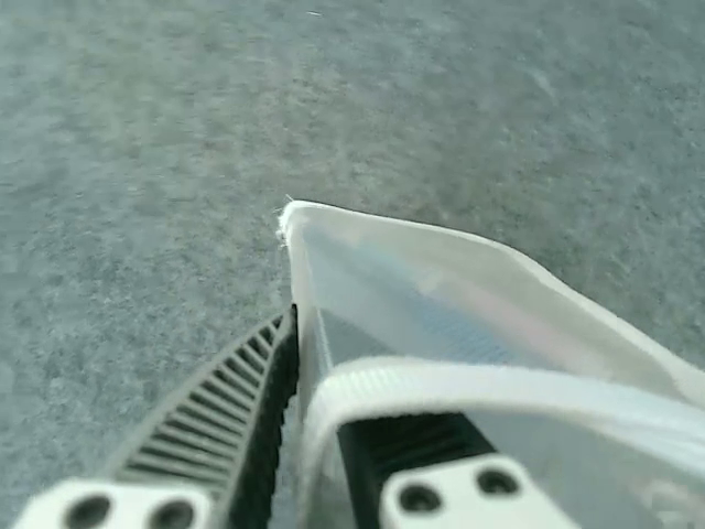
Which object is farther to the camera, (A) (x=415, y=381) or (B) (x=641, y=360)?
(B) (x=641, y=360)

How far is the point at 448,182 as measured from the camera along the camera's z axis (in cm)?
28.6

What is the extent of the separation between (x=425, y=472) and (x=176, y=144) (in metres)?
0.245

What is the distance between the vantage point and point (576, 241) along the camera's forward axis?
0.285 m

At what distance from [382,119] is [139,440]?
0.239 meters

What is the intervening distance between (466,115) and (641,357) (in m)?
0.167

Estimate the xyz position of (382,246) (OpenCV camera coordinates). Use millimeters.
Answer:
(17, -11, 263)

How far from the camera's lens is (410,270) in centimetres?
26.0

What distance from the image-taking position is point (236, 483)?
0.267 ft

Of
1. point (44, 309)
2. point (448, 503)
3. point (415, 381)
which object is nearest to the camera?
point (448, 503)

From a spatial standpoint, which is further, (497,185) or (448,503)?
(497,185)

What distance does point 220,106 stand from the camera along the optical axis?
0.281m

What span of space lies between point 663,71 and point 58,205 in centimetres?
36.0

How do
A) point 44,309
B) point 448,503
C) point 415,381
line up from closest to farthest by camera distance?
1. point 448,503
2. point 415,381
3. point 44,309

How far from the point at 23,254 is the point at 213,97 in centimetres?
12.9

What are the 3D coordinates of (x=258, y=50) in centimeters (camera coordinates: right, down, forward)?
(-5.4, -12.6, 28.9)

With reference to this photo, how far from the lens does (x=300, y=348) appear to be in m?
0.136

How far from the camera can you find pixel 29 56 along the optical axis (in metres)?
0.273

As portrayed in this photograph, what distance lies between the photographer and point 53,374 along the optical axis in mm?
246

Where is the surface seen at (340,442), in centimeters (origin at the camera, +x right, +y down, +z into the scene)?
(-0.2, 3.6, 10.2)

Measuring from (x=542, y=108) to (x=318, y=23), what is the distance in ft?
0.466

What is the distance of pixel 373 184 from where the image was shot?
283 millimetres

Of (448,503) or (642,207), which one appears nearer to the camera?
(448,503)
